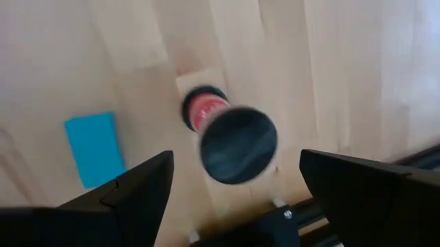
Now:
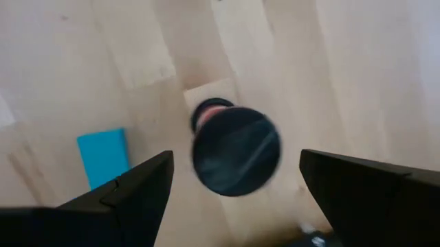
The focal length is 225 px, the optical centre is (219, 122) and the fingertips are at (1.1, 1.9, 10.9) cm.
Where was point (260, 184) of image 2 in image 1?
[257, 173]
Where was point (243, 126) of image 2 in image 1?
[247, 124]
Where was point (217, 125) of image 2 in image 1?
[225, 124]
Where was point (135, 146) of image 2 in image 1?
[125, 130]
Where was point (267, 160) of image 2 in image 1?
[265, 154]
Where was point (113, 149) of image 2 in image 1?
[104, 134]
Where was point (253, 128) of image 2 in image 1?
[256, 126]
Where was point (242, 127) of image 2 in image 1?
[246, 125]
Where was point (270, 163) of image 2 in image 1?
[267, 156]
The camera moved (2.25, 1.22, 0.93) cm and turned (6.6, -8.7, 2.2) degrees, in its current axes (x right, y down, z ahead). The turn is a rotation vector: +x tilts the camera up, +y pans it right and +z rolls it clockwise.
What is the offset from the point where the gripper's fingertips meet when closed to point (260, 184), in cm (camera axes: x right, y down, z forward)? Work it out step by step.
In image 1: (257, 173)
Lens distortion: small
With the camera's turn undone = (257, 173) rotated by (-6.6, 8.7, -2.2) degrees = (298, 201)
Disparity in x = 298 - 260 = 38 px
Pixels from centre = 298 - 219 = 79 px
Depth = (focal length · move right - pixels from centre · move ahead) / disparity = (225 · 2.25 - 79 · 0.93) / 38 = (506.25 - 73.47) / 38 = 432.78 / 38 = 11.4 cm
Right of the camera = (x - centre x) · depth / focal length = (260 - 219) · 11.4 / 225 = 2.1 cm
Down from the camera = (y - centre y) · depth / focal length = (184 - 122) · 11.4 / 225 = 3.1 cm
From the fingertips = (right, down, depth) - fingertips = (2.1, 3.1, 11.4) - (1.1, 1.9, 10.9) = (1.0, 1.2, 0.5) cm
Would the fingertips close on that exact spot? maybe
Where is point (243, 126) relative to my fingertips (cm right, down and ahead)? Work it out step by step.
In image 1: (247, 124)
Lens distortion: small
With the camera's turn undone = (247, 124) rotated by (-6.6, 8.7, -2.2) degrees = (284, 149)
Disparity in x = 284 - 243 = 41 px
Pixels from centre = 284 - 219 = 65 px
Depth = (focal length · move right - pixels from centre · move ahead) / disparity = (225 · 2.25 - 65 · 0.93) / 41 = (506.25 - 60.45) / 41 = 445.8 / 41 = 10.9 cm
Right of the camera = (x - centre x) · depth / focal length = (243 - 219) · 10.9 / 225 = 1.2 cm
Down from the camera = (y - centre y) · depth / focal length = (126 - 122) · 10.9 / 225 = 0.2 cm
From the fingertips = (right, down, depth) - fingertips = (1.2, 0.2, 10.9) - (1.1, 1.9, 10.9) = (0.1, -1.7, 0.0) cm
Would the fingertips close on that exact spot? maybe
